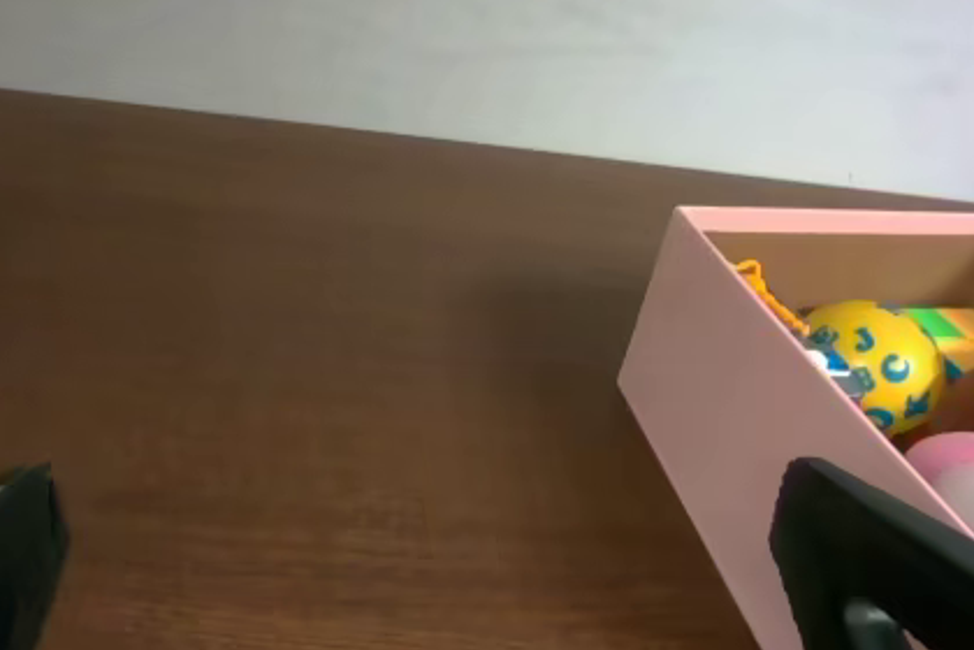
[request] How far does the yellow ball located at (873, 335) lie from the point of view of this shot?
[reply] approximately 33.4 centimeters
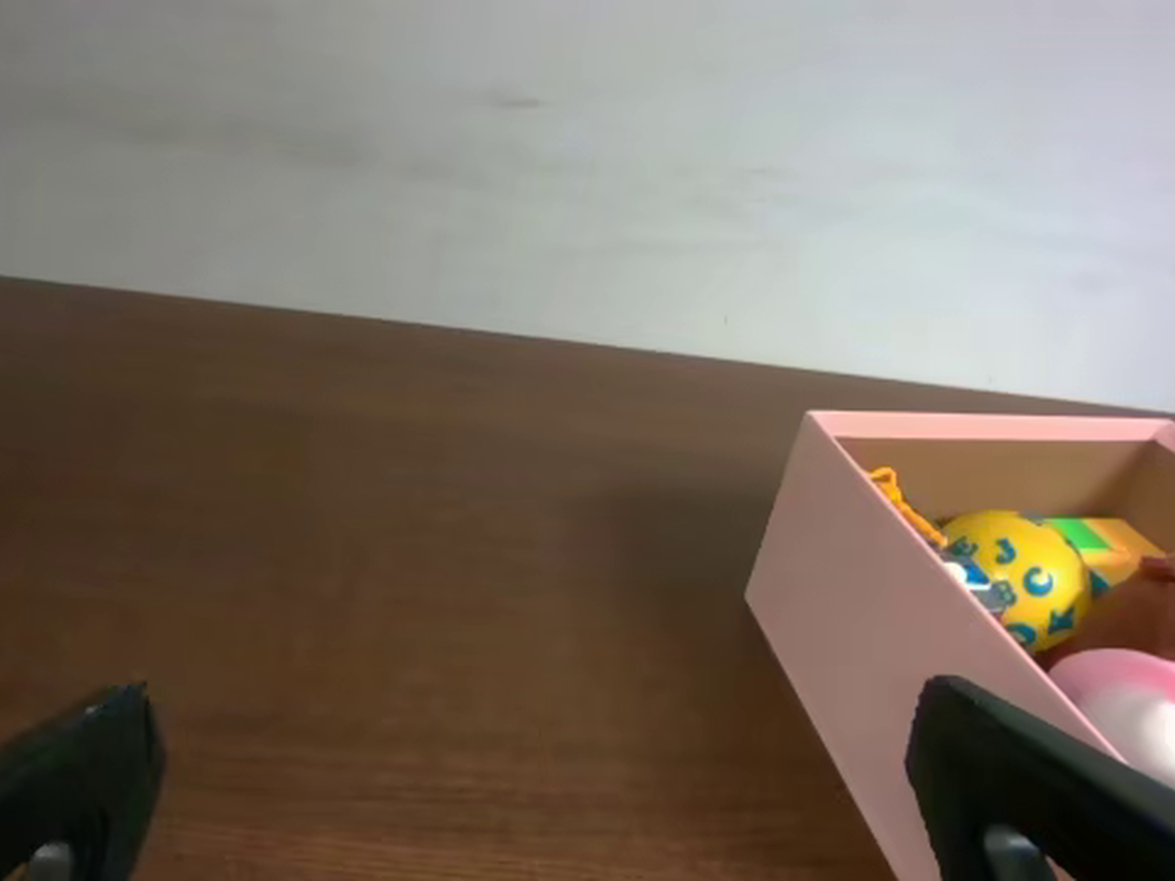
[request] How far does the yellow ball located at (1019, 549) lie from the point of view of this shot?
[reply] approximately 33.3 centimeters
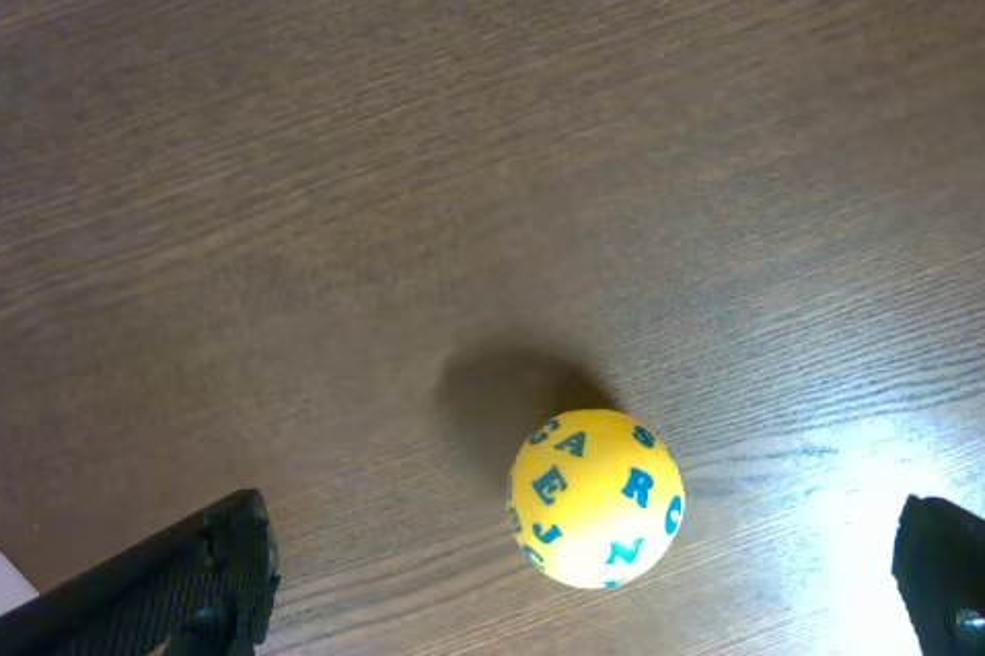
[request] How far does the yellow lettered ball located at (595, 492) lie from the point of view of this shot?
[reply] approximately 22.7 centimeters
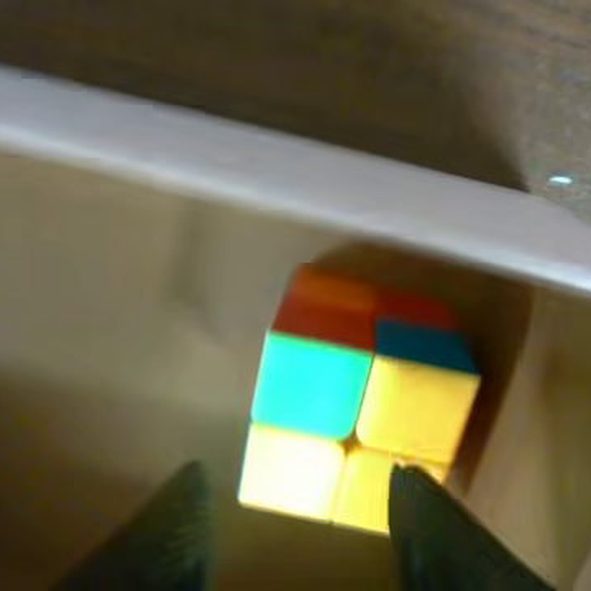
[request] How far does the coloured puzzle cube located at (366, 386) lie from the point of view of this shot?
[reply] approximately 12.4 centimeters
